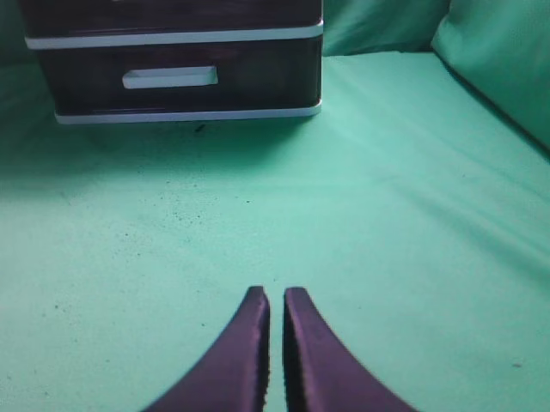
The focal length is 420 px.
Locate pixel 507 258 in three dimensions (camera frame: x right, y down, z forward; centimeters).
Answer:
(16.3, 4.8, 30.1)

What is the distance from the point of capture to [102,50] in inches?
18.45

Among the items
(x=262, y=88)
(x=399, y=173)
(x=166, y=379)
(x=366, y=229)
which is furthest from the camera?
(x=262, y=88)

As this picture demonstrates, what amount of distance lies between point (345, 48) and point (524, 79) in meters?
0.286

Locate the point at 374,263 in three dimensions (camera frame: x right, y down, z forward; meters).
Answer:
(0.071, 0.054, 0.307)

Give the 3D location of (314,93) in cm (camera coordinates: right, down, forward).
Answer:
(4.4, -11.2, 48.3)

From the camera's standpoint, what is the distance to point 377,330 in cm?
26.5

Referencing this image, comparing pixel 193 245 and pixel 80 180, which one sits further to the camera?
pixel 80 180

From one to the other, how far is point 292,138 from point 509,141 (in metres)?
0.216

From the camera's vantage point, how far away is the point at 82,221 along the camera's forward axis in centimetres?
37.6

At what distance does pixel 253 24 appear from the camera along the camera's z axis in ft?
1.443

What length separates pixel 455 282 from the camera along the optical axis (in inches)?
11.37

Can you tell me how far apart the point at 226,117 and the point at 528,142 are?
319mm

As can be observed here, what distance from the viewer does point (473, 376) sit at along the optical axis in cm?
23.7

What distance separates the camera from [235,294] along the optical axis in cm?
29.7

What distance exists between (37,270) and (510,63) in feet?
1.620

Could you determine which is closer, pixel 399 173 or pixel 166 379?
pixel 166 379

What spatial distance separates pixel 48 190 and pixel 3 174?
7.2 cm

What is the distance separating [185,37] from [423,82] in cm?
30.0

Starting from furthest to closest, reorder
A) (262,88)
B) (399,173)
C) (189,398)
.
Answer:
(262,88), (399,173), (189,398)

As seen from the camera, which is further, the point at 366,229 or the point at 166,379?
the point at 366,229

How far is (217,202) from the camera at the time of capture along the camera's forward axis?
1.247 ft

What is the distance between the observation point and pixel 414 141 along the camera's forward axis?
0.435 meters
